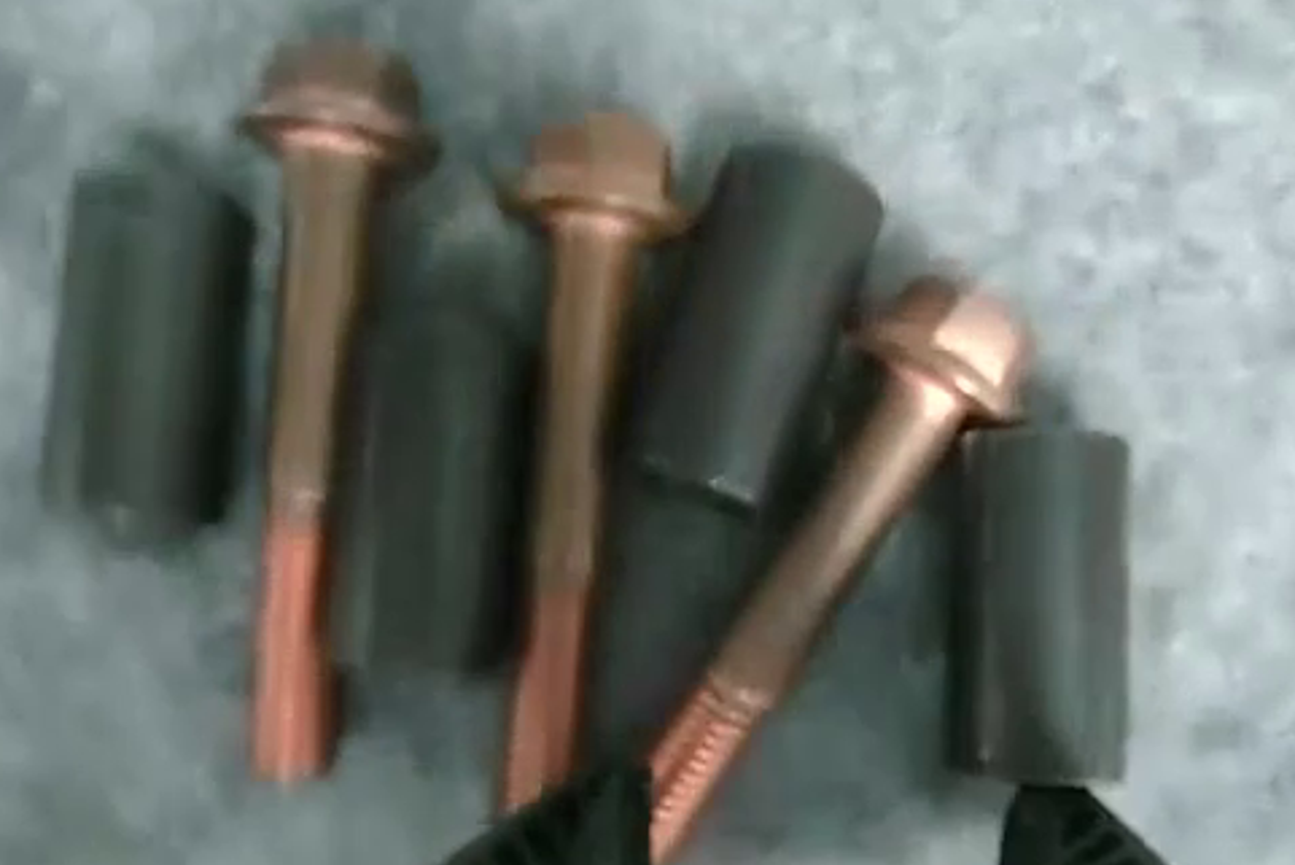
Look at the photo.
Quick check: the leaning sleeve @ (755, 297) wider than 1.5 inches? No.
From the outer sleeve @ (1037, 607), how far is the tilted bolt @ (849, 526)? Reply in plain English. The Euclidean distance from the outer sleeve @ (1037, 607) to the tilted bolt measures 0.8 inches.
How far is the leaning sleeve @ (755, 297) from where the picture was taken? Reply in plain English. The estimated depth of the leaning sleeve @ (755, 297) from the camera is 4.6 inches.
